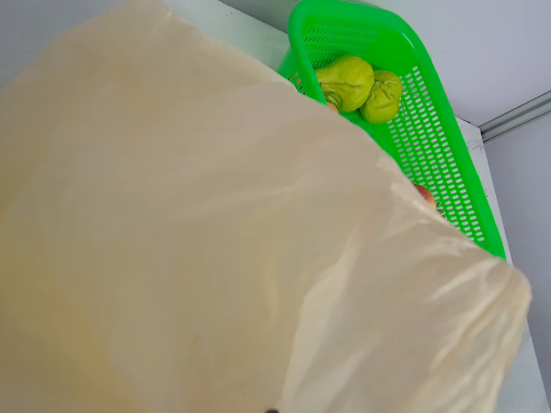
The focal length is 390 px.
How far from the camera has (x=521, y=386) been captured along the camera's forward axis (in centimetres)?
63.9

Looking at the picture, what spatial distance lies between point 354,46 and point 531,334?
0.631 meters

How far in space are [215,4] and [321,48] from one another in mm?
135

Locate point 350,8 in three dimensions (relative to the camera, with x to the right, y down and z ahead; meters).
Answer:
(0.088, -0.216, 0.461)

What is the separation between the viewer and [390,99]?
0.531 m

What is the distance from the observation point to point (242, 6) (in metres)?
0.505

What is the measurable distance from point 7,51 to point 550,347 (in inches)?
36.07

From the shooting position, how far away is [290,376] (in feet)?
0.295

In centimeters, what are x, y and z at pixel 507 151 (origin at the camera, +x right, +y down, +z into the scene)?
(49.8, -11.1, 83.1)

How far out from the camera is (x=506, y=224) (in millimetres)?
818

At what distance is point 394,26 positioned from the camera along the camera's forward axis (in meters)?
0.517

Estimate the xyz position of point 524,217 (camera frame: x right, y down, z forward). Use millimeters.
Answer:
(509, 22, 791)

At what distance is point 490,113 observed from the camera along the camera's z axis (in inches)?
32.05

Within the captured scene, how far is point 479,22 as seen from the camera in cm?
57.7

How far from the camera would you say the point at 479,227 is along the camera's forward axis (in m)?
0.528
